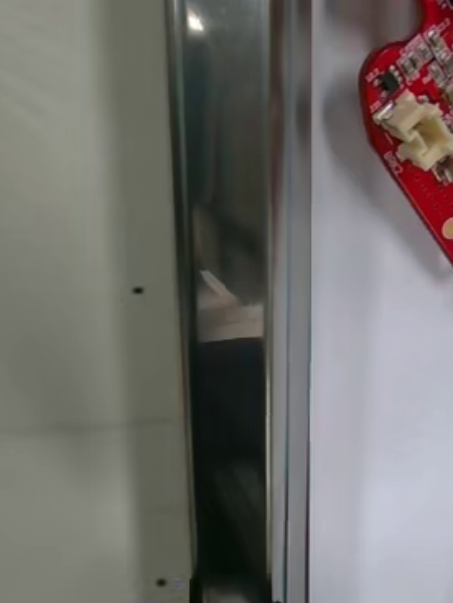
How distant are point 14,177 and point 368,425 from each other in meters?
0.09

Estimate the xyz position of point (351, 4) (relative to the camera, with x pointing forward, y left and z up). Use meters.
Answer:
(0.121, -0.023, 0.055)

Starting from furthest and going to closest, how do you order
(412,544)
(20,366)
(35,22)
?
(412,544) → (20,366) → (35,22)

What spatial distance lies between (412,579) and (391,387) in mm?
56

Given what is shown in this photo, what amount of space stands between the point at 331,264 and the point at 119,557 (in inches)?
3.34

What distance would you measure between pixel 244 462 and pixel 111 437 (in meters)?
0.06

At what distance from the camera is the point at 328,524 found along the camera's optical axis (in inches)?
6.21

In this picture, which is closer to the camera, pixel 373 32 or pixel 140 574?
pixel 373 32

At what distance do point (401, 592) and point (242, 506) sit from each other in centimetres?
10.2

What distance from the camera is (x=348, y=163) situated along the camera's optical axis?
130 mm

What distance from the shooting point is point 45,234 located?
127mm

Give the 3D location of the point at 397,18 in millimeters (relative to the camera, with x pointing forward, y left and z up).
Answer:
(122, -32, 54)

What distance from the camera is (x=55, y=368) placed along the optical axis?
5.37 inches

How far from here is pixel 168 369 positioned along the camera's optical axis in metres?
0.14

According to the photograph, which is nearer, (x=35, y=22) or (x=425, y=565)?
(x=35, y=22)

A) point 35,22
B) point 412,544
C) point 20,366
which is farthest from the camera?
point 412,544

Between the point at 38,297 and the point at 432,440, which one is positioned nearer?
the point at 38,297

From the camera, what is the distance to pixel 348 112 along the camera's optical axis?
0.417 feet

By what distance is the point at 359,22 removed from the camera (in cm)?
12.2

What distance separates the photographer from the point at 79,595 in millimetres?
156

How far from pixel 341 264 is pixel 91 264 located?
5.2cm

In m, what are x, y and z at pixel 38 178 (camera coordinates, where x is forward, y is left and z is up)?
(0.124, 0.036, 0.023)

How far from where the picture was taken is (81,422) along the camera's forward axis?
141 mm
